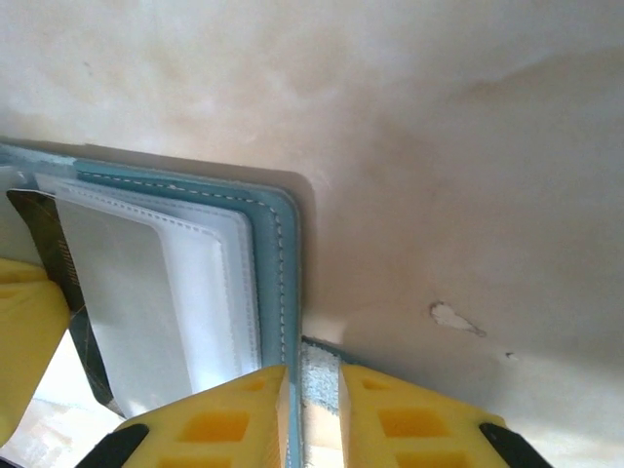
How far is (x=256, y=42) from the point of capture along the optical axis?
66 mm

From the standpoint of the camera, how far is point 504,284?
0.234ft

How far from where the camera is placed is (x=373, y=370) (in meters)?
0.085

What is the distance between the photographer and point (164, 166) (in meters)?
0.087

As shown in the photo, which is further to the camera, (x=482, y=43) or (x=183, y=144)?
(x=183, y=144)

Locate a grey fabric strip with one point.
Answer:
[321,364]

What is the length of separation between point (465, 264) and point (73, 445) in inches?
9.05

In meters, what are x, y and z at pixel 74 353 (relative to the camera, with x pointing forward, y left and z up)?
(0.147, 0.092, -0.045)

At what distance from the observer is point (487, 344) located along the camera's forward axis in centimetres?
7.9

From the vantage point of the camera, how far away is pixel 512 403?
0.276 feet

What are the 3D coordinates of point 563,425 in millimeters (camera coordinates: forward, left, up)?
(82, -54, -40)

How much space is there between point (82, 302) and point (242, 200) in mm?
68

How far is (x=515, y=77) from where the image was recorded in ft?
0.182

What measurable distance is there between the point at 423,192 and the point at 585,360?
0.046 m

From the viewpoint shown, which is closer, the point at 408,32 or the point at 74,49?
the point at 408,32

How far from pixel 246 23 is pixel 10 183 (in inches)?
3.14

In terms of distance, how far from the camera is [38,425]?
0.208 m
